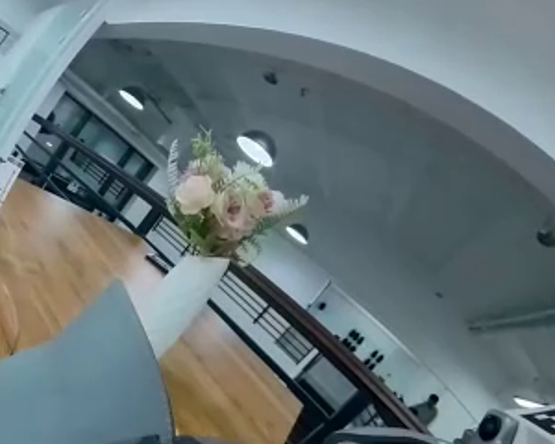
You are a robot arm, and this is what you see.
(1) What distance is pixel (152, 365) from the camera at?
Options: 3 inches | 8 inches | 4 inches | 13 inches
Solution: 4 inches
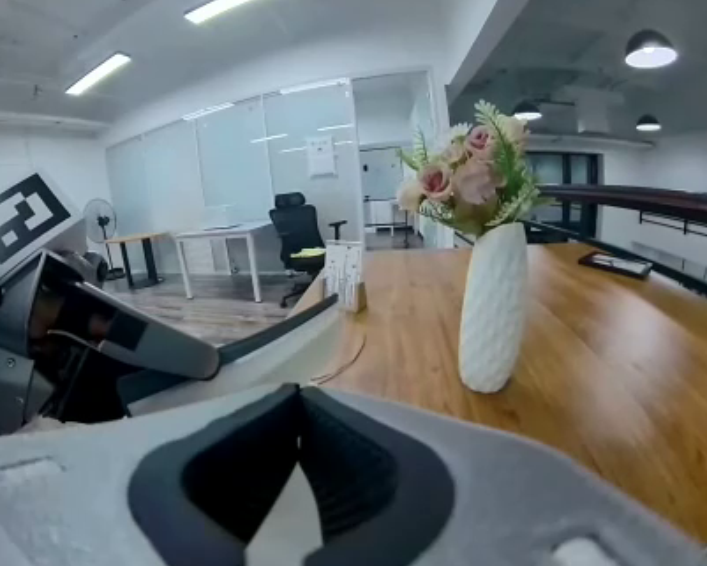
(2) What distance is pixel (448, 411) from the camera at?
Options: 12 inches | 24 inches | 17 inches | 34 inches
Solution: 12 inches
